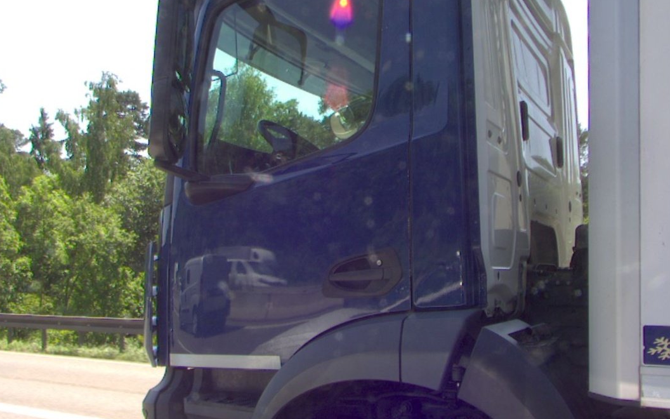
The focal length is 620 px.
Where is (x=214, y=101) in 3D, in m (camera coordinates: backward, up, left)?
(-2.16, 0.35, 0.41)

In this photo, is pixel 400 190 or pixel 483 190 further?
pixel 400 190

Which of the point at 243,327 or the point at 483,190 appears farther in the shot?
the point at 243,327

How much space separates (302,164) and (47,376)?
8.88 m

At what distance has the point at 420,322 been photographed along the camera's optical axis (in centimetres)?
205

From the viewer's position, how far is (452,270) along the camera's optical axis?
2004 millimetres

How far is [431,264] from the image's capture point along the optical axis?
203 centimetres

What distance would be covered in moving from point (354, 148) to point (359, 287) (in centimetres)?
57

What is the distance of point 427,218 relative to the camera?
204cm

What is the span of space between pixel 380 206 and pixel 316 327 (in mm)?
493

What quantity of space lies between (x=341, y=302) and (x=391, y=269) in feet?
0.68

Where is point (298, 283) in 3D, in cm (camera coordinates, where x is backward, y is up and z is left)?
(-228, -26, 13)

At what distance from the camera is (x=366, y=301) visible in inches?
82.6

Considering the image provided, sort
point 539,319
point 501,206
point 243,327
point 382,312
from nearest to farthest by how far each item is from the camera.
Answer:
point 501,206
point 382,312
point 539,319
point 243,327

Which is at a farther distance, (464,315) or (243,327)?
(243,327)

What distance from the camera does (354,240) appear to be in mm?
2154

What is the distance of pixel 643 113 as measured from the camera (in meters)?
1.74

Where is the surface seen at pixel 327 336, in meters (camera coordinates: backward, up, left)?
(-2.19, -0.43, 0.03)

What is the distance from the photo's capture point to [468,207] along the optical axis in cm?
200

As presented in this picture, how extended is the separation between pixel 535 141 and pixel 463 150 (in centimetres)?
29

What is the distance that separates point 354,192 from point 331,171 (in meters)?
0.16

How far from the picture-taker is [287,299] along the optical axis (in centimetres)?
229

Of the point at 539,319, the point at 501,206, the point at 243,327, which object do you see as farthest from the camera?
the point at 243,327
